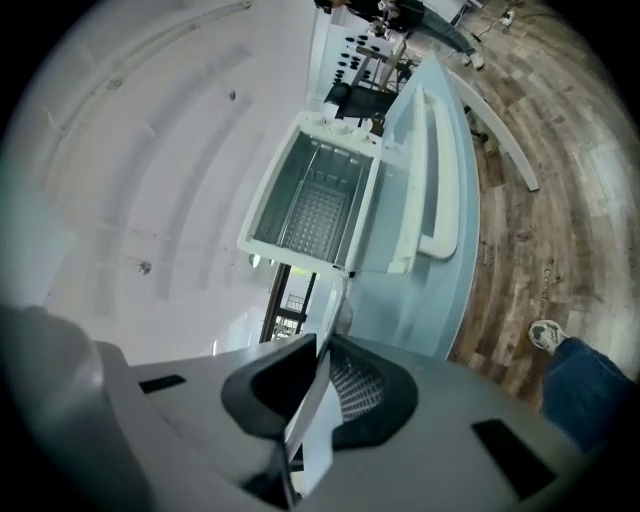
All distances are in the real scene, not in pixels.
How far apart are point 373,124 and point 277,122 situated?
4877 millimetres

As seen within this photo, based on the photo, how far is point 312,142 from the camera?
1.175 ft

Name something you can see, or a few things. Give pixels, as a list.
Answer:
- open oven [270,216]
- wire rack [312,216]

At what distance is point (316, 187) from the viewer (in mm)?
571

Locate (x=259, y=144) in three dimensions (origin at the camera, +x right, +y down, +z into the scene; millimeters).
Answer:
(-2039, -3735, 3997)

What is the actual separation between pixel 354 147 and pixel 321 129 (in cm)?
9.9

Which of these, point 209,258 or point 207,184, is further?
point 209,258

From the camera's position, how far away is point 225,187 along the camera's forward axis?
3.474 meters

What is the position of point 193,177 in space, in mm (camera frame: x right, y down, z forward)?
(-2745, -1756, 2408)

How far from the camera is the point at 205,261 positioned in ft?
11.760

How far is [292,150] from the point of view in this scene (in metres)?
0.343

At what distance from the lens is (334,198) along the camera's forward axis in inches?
22.89

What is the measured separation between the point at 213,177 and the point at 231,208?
45.91 inches

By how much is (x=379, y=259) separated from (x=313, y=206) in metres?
0.387

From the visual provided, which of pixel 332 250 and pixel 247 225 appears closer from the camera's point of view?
pixel 247 225

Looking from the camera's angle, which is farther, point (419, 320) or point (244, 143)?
point (244, 143)

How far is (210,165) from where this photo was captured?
8.865 feet

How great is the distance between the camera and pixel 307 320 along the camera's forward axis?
2.649 feet
